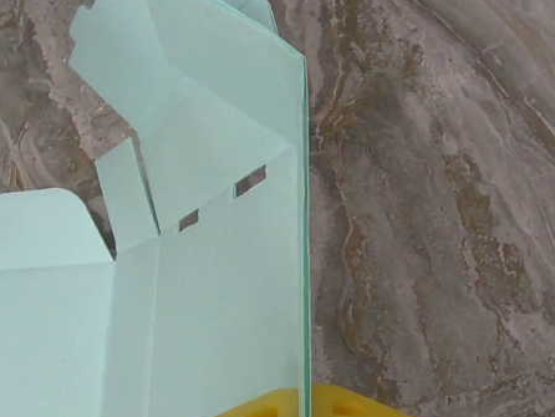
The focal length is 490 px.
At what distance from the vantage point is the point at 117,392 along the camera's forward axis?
0.674 feet

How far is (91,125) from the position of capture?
0.996 ft

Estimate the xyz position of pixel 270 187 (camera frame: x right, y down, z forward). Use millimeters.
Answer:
(-2, -5, 129)

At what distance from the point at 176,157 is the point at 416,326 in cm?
20.2

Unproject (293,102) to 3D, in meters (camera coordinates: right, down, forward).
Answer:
(0.003, -0.022, 0.102)

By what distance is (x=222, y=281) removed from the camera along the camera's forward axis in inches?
5.72

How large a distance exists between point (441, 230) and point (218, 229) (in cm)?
21.7

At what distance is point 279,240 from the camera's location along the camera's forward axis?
0.122 meters

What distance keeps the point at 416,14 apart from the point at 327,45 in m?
0.080

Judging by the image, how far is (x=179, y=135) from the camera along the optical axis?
0.567 ft

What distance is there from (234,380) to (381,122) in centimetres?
25.2

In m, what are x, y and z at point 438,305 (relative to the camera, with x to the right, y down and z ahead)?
(0.106, 0.064, 0.311)

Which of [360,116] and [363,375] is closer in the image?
[363,375]

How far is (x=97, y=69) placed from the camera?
184mm

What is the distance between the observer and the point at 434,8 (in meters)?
0.376

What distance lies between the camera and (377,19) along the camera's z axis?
36.3 centimetres

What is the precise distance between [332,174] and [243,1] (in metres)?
0.197

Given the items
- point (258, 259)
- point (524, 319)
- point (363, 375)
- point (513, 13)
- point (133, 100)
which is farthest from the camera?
point (513, 13)

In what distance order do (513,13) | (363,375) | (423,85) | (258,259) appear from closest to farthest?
(258,259), (363,375), (423,85), (513,13)

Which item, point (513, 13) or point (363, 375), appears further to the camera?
point (513, 13)

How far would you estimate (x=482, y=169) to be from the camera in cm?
34.5

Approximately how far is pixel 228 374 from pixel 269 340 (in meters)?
0.022

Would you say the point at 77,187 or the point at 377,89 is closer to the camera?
the point at 77,187
